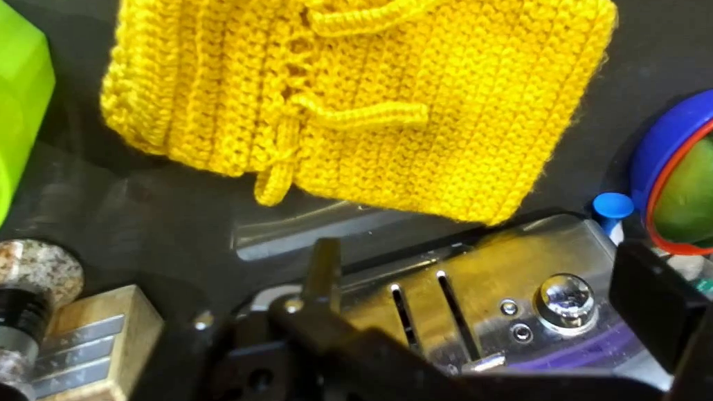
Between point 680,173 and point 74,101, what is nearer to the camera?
point 74,101

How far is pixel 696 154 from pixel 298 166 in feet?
0.871

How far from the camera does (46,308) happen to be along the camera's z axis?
324 millimetres

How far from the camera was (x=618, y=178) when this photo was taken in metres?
0.400

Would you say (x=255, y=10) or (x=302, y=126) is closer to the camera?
(x=255, y=10)

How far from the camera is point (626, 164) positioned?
0.395 meters

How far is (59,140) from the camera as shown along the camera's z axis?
0.304 metres

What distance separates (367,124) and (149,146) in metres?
0.126

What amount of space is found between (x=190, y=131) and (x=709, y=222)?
13.69 inches

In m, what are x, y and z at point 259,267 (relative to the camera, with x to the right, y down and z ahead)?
(-0.072, 0.050, 0.384)

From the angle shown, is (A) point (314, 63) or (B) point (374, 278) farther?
(B) point (374, 278)

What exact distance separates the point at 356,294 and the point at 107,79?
20.4 centimetres

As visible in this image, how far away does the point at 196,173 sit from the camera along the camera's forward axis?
331mm

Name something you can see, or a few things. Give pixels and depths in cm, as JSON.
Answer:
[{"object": "counter", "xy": [692, 19], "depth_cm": 33.6}, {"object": "yellow cloth", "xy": [441, 88], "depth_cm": 29.4}, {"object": "toaster", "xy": [488, 296], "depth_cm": 34.0}]

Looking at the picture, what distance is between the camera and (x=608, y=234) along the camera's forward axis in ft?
1.325

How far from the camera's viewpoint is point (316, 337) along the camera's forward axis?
10.2 cm

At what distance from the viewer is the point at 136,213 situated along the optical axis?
34.0 centimetres

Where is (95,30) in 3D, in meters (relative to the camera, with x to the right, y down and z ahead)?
(-0.136, -0.089, 0.275)
